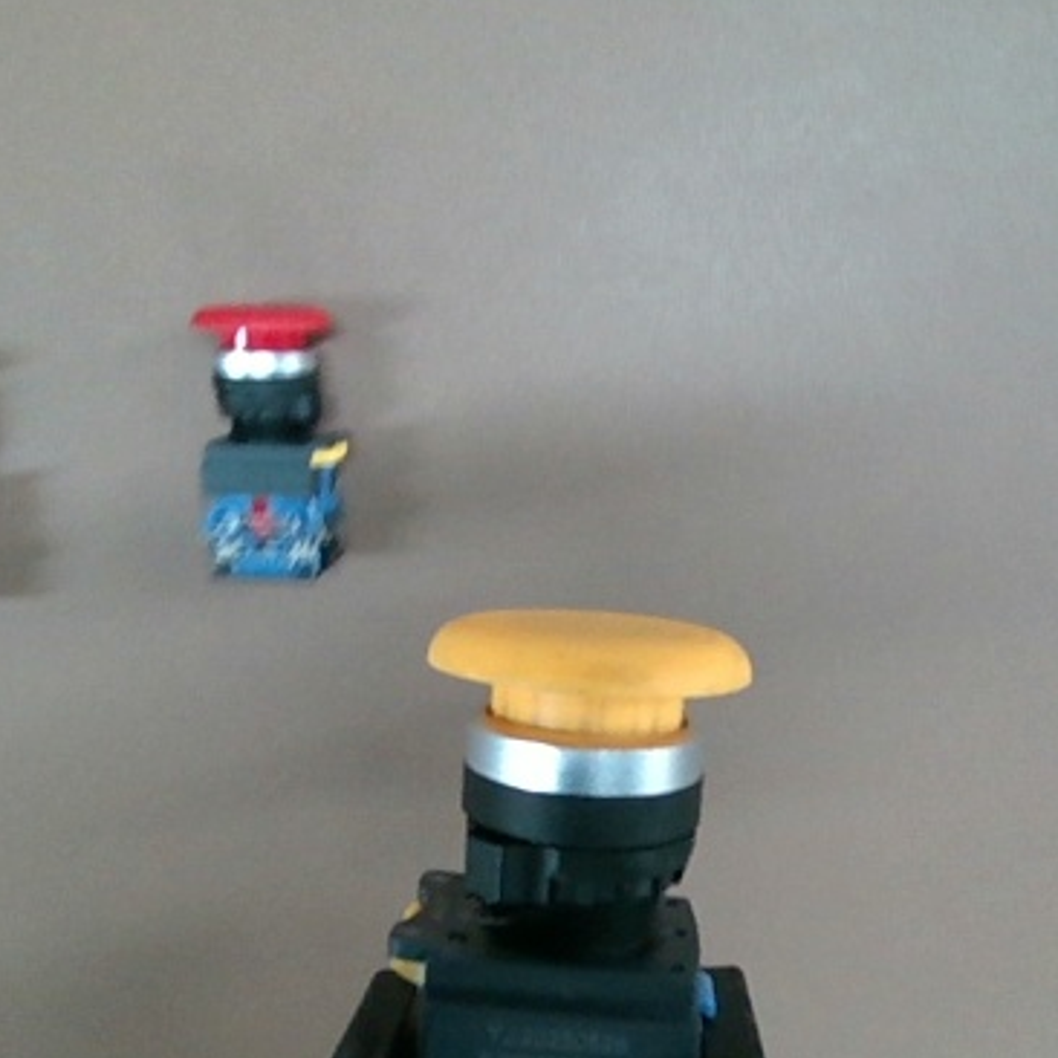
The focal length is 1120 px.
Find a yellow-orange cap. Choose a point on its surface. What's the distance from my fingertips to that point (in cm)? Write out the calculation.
Where the fingertips would meet: pixel (557, 1024), depth ≈ 16.4 cm
Yellow-orange cap: pixel (570, 672), depth ≈ 13.2 cm
Ahead = object depth - fingertip depth = 13.2 - 16.4 = -3.2 cm
Right of the fingertips ≈ 0.4 cm
Down from the fingertips ≈ -5.3 cm
Straight-line distance = √(ahead² + right² + down²) = √((-3.2)² + 0.4² + (-5.3)²) = 6.2 cm
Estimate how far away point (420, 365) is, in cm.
34.2
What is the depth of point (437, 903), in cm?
14.5
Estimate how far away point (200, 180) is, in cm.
32.9
